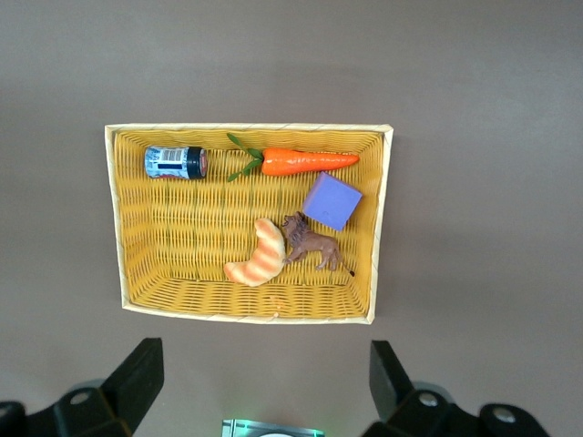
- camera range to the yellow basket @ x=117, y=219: 50.6 cm.
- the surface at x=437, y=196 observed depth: 54.5 cm.
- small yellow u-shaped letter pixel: Not visible.
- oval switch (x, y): No oval switch visible.
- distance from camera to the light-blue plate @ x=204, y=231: Not in view.
